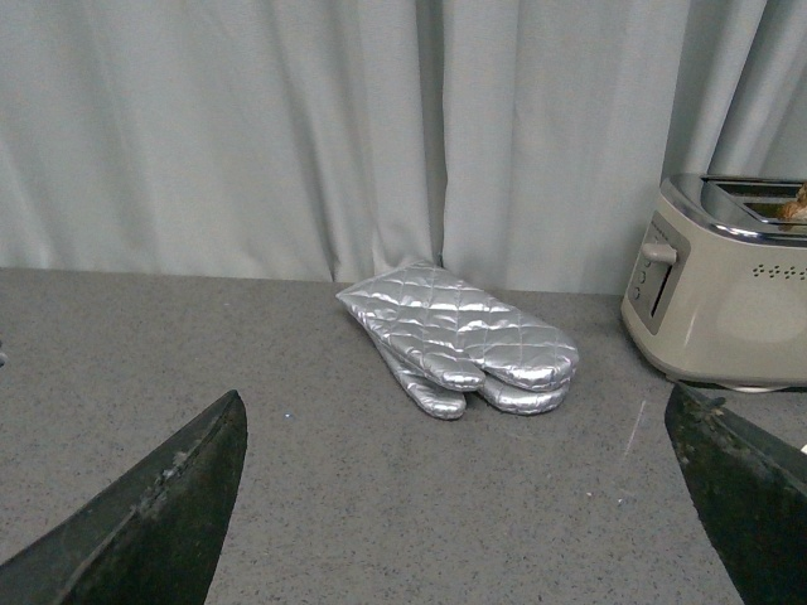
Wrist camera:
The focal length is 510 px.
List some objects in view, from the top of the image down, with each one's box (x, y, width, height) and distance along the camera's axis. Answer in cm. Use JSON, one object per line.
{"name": "white curtain", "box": [0, 0, 807, 294], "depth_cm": 59.5}
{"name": "beige toaster", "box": [622, 174, 185, 217], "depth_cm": 46.8}
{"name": "silver oven mitt", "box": [337, 262, 241, 155], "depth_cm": 55.1}

